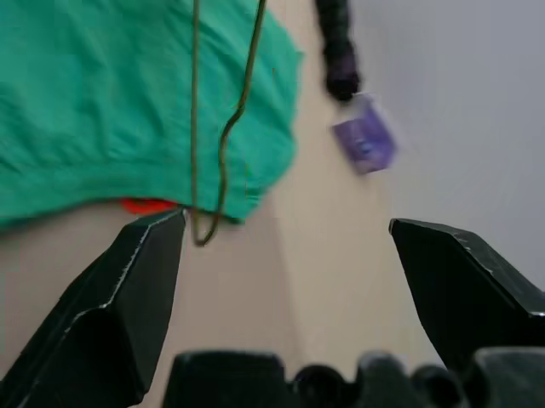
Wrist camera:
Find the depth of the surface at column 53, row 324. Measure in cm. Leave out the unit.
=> 5.4
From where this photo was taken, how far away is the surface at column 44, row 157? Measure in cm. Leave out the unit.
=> 19.4
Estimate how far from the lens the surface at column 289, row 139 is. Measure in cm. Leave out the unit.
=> 44.8
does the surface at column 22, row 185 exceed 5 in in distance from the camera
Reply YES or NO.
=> YES
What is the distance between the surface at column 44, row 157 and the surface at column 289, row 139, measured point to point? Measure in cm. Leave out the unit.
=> 30.5
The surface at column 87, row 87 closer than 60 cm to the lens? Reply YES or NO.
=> YES
